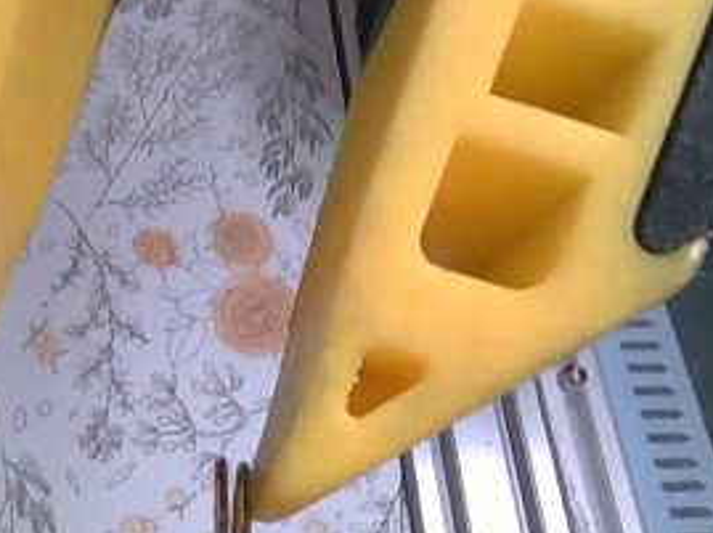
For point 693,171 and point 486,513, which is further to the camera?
point 486,513

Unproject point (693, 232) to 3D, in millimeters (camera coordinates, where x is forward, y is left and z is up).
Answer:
(81, -25, 3)

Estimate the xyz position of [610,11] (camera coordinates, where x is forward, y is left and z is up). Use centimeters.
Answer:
(7.9, -1.8, 1.9)

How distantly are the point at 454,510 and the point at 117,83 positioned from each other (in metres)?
0.260

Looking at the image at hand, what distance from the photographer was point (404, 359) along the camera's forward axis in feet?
0.262

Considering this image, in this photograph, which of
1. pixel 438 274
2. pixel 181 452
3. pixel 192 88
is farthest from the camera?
pixel 192 88

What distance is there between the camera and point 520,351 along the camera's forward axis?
80 mm

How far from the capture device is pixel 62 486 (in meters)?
0.385

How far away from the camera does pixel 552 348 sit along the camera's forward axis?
0.081 meters

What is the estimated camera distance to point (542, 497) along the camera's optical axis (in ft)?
1.391

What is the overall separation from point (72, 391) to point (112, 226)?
0.275ft

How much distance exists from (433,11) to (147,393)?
1.166 ft

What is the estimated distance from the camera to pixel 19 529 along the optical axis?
1.224 ft

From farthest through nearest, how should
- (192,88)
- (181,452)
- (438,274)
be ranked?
(192,88)
(181,452)
(438,274)

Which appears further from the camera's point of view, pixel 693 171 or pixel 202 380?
pixel 202 380

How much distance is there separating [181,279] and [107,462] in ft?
0.298

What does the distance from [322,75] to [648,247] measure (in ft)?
1.519

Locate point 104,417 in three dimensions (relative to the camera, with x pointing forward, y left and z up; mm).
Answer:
(405, 101, -61)

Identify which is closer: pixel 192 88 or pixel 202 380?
pixel 202 380

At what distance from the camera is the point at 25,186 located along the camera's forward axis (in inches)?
3.51

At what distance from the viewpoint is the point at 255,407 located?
42.1cm

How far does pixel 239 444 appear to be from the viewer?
41.0 centimetres
